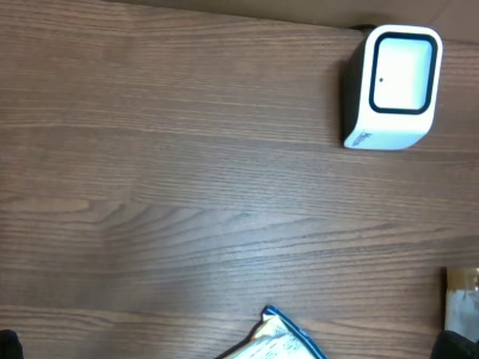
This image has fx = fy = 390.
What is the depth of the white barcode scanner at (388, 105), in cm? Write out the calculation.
True size ≈ 13.8 cm
Endpoints: (385, 150), (396, 25)
Size in pixels = √((396 - 385)² + (150 - 25)²) = 125 px
Depth = focal length · true size / size in pixels = 390 · 13.8 / 125 = 43.1 cm
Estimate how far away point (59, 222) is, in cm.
44.1
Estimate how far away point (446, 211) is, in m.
0.490
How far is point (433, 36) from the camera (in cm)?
41.4
